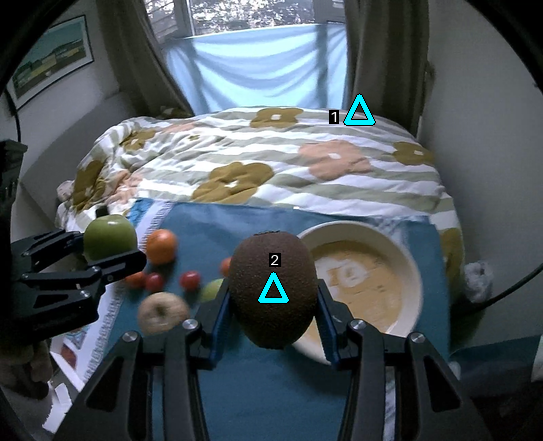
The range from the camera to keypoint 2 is nine centimetres.
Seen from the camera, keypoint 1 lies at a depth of one hundred ten centimetres.
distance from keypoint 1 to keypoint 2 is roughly one hundred forty-three centimetres
